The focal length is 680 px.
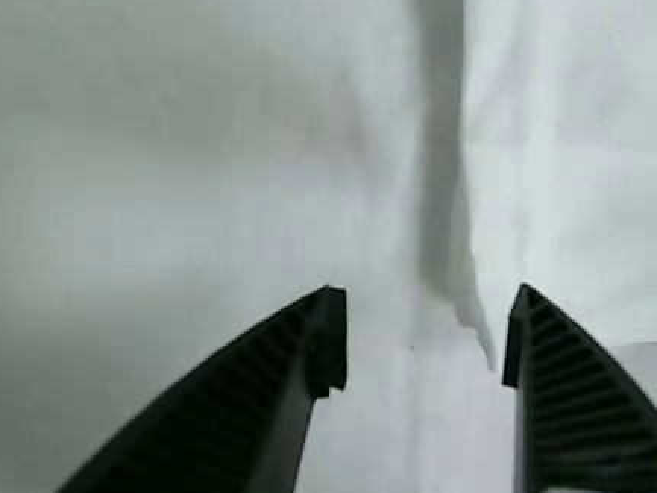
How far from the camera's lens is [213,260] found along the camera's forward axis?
0.169 meters

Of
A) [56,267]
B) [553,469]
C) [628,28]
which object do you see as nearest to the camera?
[553,469]

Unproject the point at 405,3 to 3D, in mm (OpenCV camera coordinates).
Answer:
(16, -51, 140)

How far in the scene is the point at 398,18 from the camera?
14.2 cm

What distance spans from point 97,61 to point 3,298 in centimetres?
6.7

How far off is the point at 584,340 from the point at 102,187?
0.112 metres

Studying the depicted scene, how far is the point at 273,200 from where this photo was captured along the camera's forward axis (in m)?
0.161

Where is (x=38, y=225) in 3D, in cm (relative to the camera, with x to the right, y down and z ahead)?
(-6.9, -0.5, 16.9)

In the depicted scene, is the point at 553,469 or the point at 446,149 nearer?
the point at 553,469

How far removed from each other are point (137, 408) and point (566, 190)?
0.406ft

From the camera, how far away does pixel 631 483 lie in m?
0.081

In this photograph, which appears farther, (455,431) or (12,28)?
(455,431)

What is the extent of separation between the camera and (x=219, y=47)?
148mm

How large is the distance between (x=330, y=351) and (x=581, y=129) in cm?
7.4

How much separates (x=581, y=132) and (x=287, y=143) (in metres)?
0.066

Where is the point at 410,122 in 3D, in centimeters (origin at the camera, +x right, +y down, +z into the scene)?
(1.8, -2.8, 15.0)

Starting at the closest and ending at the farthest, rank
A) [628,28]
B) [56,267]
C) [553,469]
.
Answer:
[553,469]
[628,28]
[56,267]

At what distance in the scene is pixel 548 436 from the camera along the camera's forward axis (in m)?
0.091

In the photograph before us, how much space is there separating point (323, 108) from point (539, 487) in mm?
95

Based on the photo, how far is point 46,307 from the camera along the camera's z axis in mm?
178

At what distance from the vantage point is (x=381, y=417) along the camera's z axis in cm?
18.3

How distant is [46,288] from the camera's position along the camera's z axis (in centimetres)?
17.6

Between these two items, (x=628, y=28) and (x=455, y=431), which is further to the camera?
(x=455, y=431)
